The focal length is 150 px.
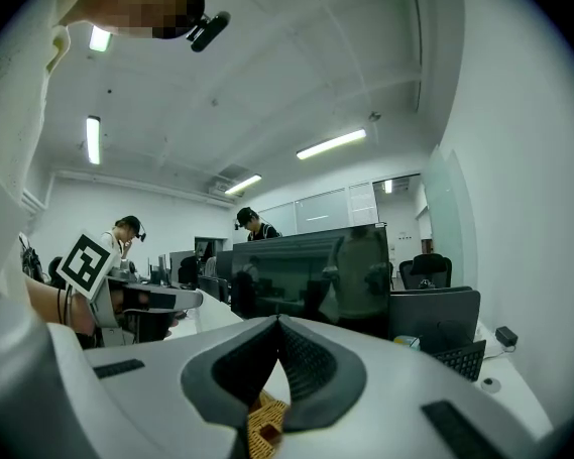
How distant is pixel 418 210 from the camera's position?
232.5 centimetres

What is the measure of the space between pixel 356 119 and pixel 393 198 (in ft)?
5.497

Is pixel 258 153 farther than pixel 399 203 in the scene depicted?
Yes

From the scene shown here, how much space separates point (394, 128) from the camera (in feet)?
7.745

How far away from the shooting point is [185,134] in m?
2.418

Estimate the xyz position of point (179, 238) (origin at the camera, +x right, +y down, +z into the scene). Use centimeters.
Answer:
(-302.4, 22.1, 369.8)

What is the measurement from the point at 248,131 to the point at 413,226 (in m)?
3.669

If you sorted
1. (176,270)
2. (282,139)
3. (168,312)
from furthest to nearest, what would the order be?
(282,139), (176,270), (168,312)

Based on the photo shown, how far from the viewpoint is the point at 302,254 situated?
1.585 feet

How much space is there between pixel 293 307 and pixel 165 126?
11.496 ft

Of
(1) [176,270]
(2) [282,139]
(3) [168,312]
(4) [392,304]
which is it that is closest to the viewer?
(3) [168,312]

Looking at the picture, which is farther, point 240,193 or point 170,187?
point 240,193

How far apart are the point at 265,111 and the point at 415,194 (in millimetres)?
3105

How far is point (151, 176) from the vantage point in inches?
119.77

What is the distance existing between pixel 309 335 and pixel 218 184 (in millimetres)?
4571

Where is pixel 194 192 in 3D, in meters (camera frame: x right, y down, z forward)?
(-2.601, -1.086, 3.830)

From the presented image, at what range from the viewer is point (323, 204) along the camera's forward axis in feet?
10.371

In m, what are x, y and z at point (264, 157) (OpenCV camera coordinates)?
(-0.543, -1.802, 3.618)

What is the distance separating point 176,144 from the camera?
2572 mm

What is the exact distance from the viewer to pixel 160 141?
233.8cm

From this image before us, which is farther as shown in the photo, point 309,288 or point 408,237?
point 408,237

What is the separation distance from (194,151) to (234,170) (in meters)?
1.211

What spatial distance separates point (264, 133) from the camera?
2696mm
